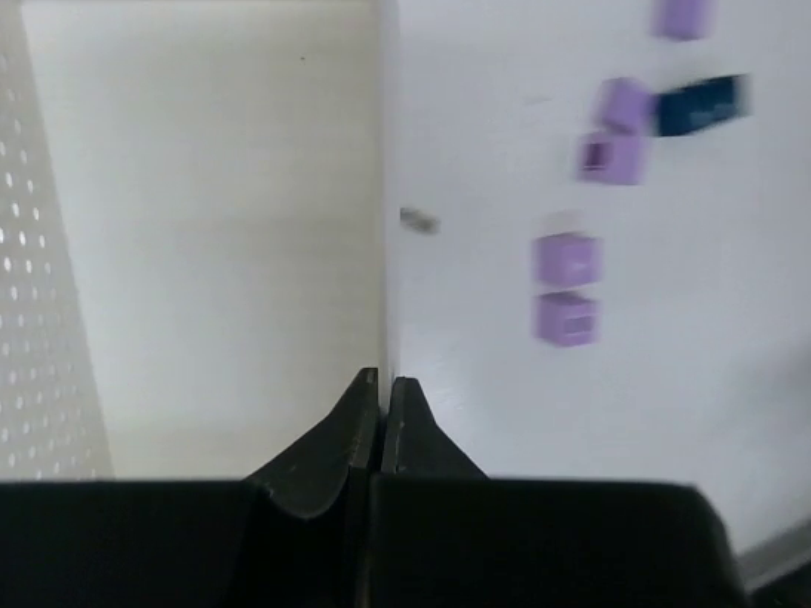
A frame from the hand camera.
Would a small pan to the right move the dark blue notched block seen at (700, 106) closer to the edge of the picture?
a: no
b: yes
-> a
From the camera's viewpoint, would 'go right of the purple cube seen at (565, 313)' be a good hint for finding the dark blue notched block seen at (700, 106)?
a: no
b: yes
-> b
Printing this photo line by line beginning at the top, would the dark blue notched block seen at (700, 106) start printing later than the purple cube seen at (565, 313)?
a: no
b: yes
-> a
Should a person facing the camera turn left to look at the plain light-purple cube seen at (684, 11)?
a: yes
b: no
-> a
